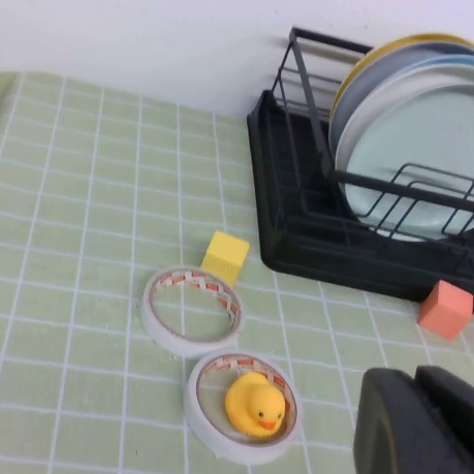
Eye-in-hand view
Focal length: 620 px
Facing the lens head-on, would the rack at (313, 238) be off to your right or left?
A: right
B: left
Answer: B
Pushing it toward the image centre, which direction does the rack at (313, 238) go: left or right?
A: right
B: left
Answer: B
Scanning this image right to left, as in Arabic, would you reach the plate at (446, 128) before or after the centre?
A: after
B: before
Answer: B
